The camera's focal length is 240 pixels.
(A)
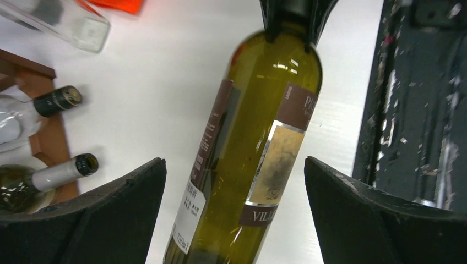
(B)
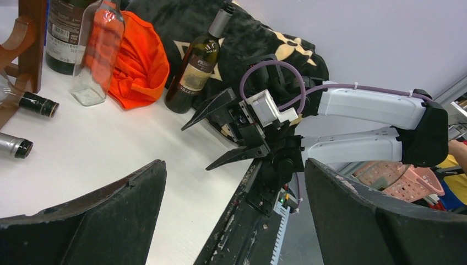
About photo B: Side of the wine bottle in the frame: left.
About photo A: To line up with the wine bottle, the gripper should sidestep left.
